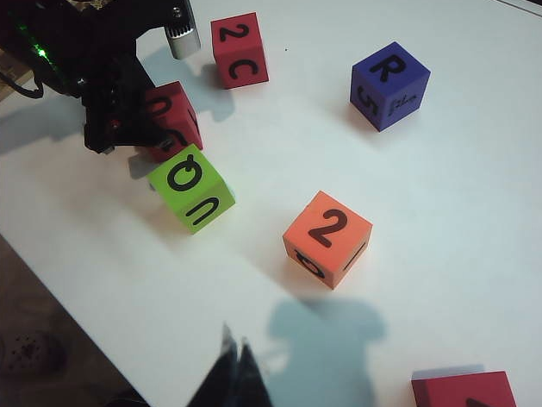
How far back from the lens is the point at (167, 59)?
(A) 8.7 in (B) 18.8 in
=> B
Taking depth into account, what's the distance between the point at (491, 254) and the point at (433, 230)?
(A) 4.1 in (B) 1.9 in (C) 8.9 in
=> B
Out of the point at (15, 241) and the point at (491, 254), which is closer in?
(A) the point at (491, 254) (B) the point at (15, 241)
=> A
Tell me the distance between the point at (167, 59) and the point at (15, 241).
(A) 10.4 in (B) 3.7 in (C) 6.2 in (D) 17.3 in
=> A
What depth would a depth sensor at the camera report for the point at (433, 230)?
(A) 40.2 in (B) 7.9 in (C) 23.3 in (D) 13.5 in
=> D
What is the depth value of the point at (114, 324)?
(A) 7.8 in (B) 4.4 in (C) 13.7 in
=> C
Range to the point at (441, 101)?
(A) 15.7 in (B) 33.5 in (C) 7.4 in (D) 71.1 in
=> A
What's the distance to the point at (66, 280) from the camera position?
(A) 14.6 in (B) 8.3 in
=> A
